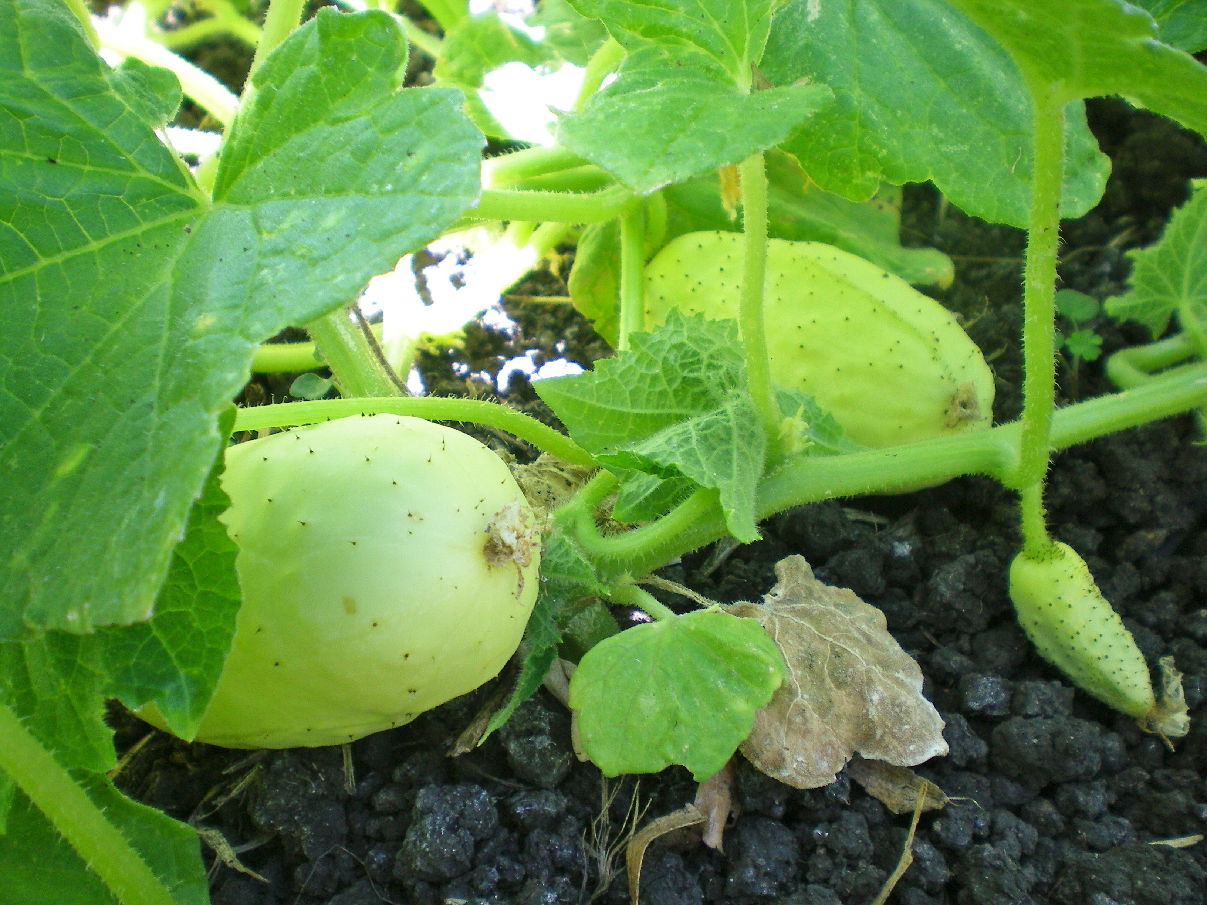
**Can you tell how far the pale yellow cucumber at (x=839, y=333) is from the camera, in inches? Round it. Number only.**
15

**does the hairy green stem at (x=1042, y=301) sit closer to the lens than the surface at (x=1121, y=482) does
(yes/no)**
Yes.

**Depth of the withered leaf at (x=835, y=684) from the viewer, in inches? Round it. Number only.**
12

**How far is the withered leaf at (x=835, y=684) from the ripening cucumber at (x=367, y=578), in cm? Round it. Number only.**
11

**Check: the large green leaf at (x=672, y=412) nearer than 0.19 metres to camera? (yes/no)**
No.

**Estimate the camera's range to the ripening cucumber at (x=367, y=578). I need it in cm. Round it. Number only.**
27

